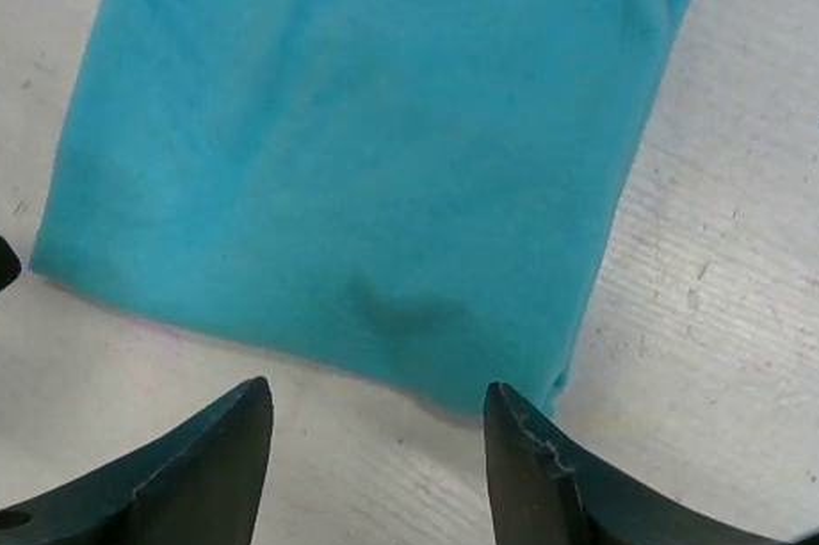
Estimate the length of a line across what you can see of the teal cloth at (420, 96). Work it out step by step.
Real size ≈ 17.7 cm
Edge pixels: (103, 1), (630, 159)
Size in pixels = √((630 - 103)² + (159 - 1)²) = 550 px
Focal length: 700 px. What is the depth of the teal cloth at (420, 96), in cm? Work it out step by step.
Distance from the camera = focal length × real size / size in pixels = 700 × 17.7 / 550 = 22.5 cm
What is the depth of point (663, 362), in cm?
21.0
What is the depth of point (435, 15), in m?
0.211
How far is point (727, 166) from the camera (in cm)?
20.4
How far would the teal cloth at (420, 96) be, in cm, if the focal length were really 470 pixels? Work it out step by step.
Distance from the camera = focal length × real size / size in pixels = 470 × 17.7 / 550 = 15.1 cm
